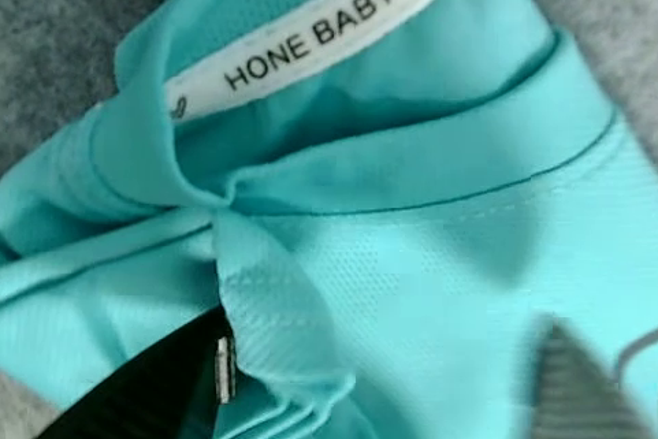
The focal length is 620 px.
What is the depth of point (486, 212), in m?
0.121
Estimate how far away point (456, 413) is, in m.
0.135
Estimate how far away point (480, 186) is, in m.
0.120
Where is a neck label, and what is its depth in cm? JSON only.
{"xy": [309, 17], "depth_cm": 10.9}
